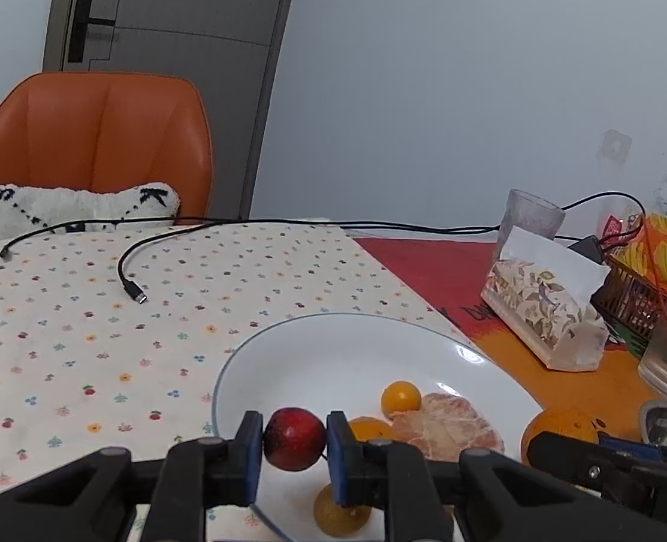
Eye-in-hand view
Q: From where this photo was taken, how far away is the spot at pixel column 99, row 216? I need it in metres. Format: JSON
A: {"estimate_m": 0.656}
Q: From where this photo was taken, how far away is the spot at pixel column 370, row 32? I need it in metres. Format: JSON
A: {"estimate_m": 1.211}
Q: From where this photo was taken, how far away is the spot at pixel column 428, row 403? I need it in metres. Format: JSON
A: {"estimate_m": 0.276}
Q: From where this photo was taken, how far away is the spot at pixel column 356, row 382? I need it in metres. Format: JSON
A: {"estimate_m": 0.288}
Q: From where this photo was taken, how far away is the spot at pixel column 480, row 151? I need it in metres. Format: JSON
A: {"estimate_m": 0.955}
Q: From where this photo was taken, how far away is the spot at pixel column 165, row 66? I need it in metres. Format: JSON
A: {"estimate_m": 1.423}
